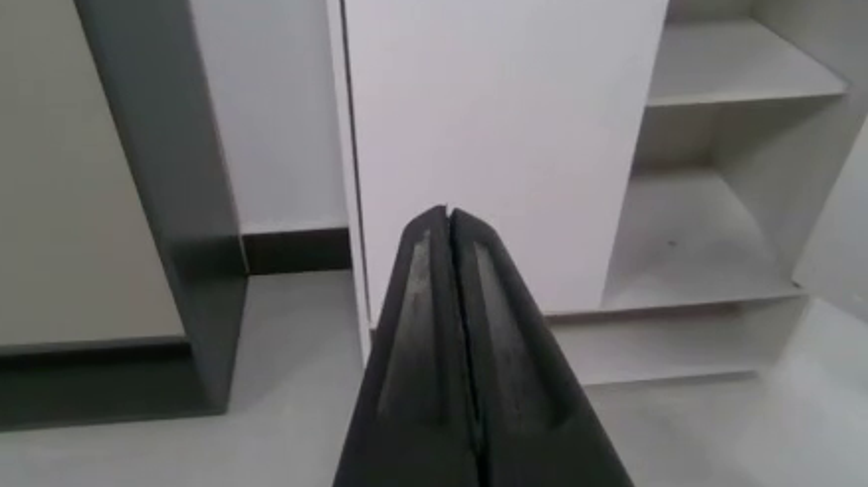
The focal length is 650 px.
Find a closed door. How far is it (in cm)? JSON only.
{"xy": [508, 72], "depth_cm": 54.7}
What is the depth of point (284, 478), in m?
0.733
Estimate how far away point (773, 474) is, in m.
0.726
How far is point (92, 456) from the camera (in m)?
0.763
